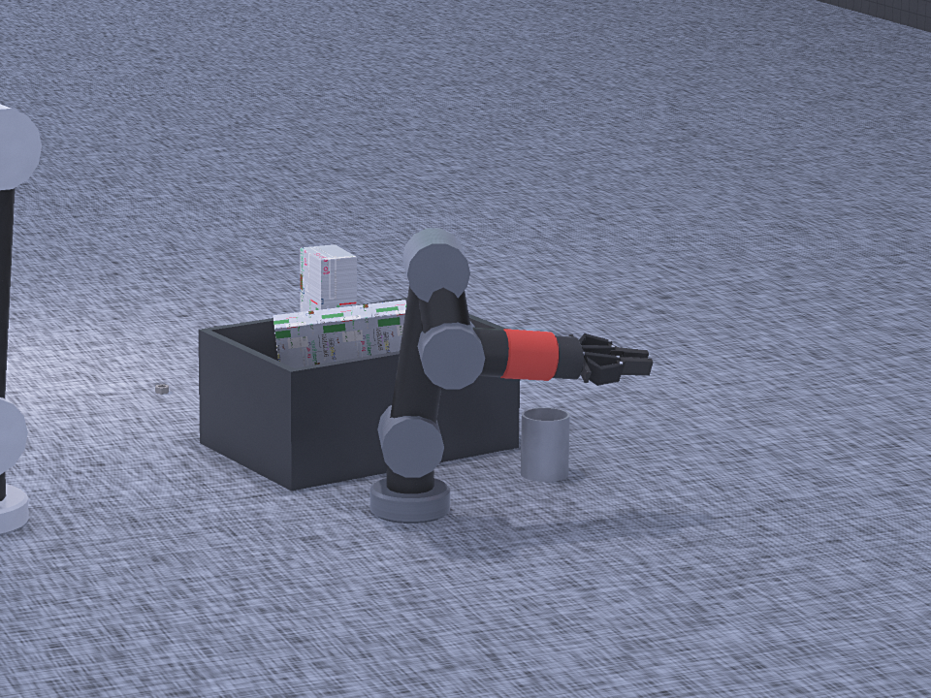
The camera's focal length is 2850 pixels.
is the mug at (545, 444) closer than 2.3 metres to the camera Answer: No.
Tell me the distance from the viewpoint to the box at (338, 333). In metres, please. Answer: 4.01 metres.
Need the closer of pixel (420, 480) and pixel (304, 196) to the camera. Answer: Pixel (420, 480).
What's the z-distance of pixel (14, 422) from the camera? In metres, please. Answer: 3.70 metres.
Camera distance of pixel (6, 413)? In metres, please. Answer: 3.69 metres.
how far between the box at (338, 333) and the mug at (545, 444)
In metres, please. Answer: 0.33 metres.
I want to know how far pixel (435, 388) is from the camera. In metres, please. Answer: 3.76 metres.
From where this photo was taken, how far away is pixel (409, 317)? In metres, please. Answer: 3.74 metres.
